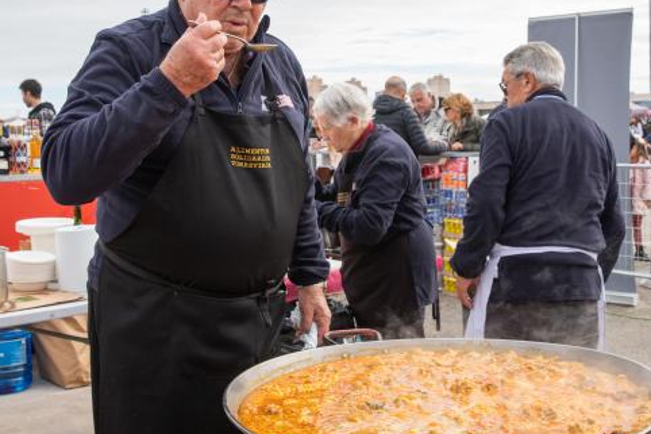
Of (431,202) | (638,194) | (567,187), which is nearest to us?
(567,187)

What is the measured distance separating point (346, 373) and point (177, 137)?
0.80m

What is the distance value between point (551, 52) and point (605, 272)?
4.29 ft

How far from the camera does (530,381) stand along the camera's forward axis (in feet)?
6.53

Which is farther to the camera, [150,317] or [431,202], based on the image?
[431,202]

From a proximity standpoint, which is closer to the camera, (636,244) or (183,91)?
(183,91)

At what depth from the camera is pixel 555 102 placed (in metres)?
3.71

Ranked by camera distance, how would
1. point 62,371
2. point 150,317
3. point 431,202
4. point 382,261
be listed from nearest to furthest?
1. point 150,317
2. point 382,261
3. point 62,371
4. point 431,202

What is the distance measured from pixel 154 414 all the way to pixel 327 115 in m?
2.58

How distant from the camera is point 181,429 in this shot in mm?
2203

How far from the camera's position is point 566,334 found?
365cm

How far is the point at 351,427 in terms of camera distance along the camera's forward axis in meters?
1.76

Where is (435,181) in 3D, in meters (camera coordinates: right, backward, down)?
(1.47, -9.94, -0.47)

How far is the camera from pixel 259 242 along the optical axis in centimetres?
218

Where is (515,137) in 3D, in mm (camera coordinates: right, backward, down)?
(937, -3641, -393)

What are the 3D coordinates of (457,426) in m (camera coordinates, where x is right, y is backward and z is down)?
(0.30, -1.74, 0.48)

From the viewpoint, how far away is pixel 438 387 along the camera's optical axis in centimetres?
196

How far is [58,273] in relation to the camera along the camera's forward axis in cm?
449

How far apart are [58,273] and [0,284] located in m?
0.55

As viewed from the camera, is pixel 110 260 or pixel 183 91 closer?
pixel 183 91

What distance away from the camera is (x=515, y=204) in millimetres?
3715

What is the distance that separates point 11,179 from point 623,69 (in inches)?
239

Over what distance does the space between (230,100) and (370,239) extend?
7.01 feet
